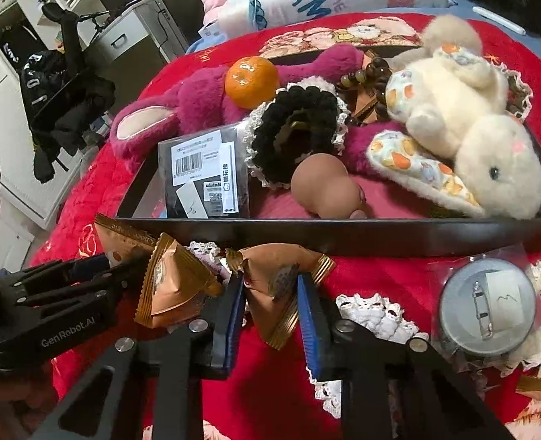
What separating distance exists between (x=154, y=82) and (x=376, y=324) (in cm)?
62.9

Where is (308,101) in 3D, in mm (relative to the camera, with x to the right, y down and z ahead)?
(23, -74, 140)

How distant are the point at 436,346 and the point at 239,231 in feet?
0.40

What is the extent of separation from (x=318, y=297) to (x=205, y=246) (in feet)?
0.29

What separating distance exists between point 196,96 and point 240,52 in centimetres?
30.8

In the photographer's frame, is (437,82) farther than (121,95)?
No

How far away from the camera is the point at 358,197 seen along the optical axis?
0.12 meters

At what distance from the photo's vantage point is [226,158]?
15.4 centimetres

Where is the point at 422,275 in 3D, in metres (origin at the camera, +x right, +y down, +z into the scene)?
(0.084, 0.031, 0.116)

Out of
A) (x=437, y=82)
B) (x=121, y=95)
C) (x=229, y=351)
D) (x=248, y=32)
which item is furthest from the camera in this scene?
(x=121, y=95)

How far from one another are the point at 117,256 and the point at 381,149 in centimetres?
18.1

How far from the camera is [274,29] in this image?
0.42 metres

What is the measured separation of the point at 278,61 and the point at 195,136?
0.16 metres

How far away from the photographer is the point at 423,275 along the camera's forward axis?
11.6cm

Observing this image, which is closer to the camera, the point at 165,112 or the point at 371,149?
the point at 371,149

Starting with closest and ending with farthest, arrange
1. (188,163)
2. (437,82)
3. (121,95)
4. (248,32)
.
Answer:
1. (437,82)
2. (188,163)
3. (248,32)
4. (121,95)

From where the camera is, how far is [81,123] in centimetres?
84.4

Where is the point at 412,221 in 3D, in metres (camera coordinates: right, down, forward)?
(0.062, 0.001, 0.096)

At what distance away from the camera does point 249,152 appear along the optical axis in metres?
0.15

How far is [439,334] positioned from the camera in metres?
0.09

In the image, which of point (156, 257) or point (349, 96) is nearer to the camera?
point (156, 257)

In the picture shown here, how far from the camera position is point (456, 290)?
9.6cm

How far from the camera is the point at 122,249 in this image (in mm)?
151
